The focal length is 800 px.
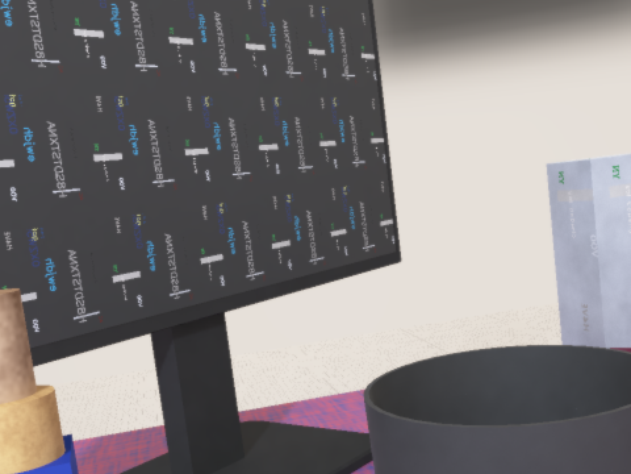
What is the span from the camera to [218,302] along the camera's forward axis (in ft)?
2.00

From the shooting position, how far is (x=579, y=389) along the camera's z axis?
51.4 centimetres

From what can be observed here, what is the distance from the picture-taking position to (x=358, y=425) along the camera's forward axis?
0.71 m

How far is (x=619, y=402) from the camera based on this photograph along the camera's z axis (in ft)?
1.61

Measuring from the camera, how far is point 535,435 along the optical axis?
37.1 centimetres

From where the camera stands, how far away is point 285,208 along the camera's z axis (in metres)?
0.68

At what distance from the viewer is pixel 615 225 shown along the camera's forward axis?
71.0 centimetres

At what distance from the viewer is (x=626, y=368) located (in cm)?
48.2

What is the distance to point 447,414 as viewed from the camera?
0.53 m
